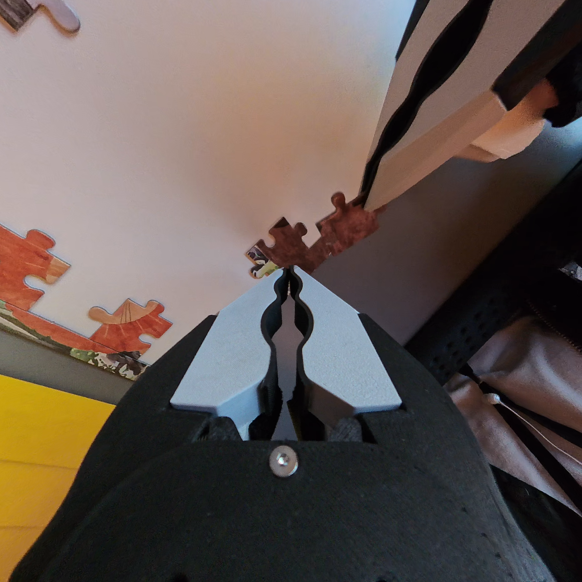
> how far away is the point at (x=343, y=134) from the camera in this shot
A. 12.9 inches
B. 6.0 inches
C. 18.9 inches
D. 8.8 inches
B. 6.0 inches
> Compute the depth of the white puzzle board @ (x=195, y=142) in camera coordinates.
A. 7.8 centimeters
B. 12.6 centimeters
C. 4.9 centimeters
B. 12.6 centimeters
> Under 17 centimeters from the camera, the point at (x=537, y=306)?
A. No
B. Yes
A. No
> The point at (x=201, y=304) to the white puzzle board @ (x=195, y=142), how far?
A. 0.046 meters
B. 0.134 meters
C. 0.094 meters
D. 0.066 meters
C. 0.094 meters
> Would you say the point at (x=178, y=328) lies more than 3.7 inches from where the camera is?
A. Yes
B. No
A. Yes
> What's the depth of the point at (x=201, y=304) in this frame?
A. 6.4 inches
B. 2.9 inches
A. 6.4 inches
